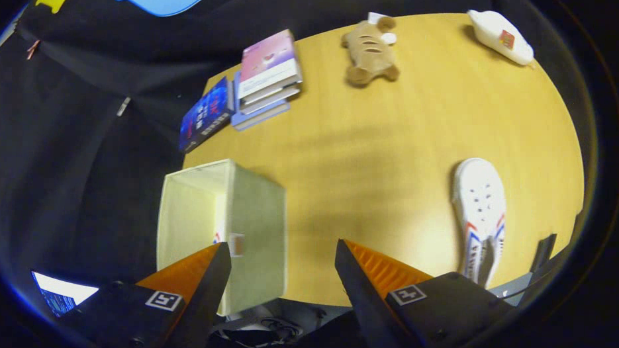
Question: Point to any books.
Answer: [263, 79]

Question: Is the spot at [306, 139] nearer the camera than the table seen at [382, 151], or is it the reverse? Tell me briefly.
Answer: Should be the table seen at [382, 151].

